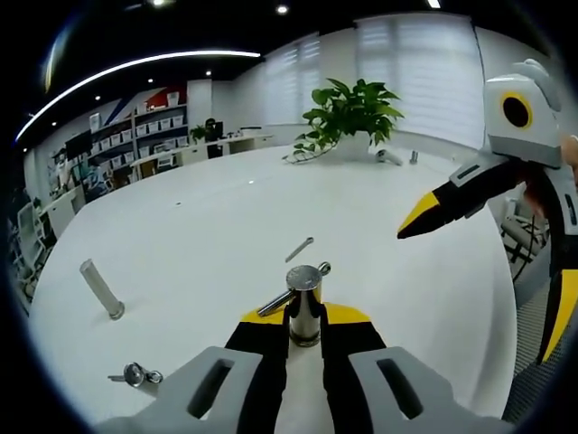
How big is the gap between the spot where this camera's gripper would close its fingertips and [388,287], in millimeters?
99

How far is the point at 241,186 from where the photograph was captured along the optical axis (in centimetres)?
44.6

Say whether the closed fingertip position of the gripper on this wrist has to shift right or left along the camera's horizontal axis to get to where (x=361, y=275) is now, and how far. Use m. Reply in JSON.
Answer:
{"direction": "right", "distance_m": 0.058}

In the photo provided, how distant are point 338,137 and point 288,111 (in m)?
3.057

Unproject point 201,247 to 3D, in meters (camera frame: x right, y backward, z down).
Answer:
(-0.133, -0.228, 0.034)

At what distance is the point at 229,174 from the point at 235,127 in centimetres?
495.5

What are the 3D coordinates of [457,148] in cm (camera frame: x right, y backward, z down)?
(173.3, -150.3, -81.2)

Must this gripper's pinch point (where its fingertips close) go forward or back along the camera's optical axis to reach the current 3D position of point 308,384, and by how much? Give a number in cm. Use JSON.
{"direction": "back", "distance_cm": 2.3}

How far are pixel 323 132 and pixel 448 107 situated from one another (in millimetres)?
1951

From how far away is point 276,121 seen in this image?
343.4cm

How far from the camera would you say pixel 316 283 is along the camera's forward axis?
9.8cm

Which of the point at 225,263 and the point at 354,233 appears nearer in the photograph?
the point at 225,263

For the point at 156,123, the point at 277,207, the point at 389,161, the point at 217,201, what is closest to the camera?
the point at 277,207

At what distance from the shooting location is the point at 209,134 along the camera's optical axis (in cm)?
272.0

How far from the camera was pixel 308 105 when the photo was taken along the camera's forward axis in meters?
2.790

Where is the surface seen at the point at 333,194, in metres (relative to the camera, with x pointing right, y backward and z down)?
(0.065, -0.391, -0.055)

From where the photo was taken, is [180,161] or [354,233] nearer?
[354,233]

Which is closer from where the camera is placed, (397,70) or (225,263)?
(225,263)

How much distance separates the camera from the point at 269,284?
178 millimetres

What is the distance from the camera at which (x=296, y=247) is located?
9.16 inches

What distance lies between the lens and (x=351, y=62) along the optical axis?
1.958 metres

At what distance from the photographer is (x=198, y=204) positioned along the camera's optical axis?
0.354 meters

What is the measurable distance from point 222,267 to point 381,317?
17.0 cm

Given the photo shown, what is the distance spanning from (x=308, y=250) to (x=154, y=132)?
4.990m

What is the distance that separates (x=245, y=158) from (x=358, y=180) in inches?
22.14

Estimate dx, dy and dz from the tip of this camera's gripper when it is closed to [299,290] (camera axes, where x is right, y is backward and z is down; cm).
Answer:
(-0.5, 2.0, -2.3)

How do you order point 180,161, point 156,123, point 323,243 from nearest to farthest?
1. point 323,243
2. point 180,161
3. point 156,123
